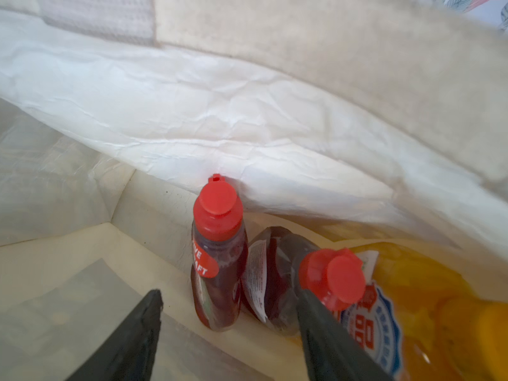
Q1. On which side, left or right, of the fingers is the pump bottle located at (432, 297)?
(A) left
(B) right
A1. B

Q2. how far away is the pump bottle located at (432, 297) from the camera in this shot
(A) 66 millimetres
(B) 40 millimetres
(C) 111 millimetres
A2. C

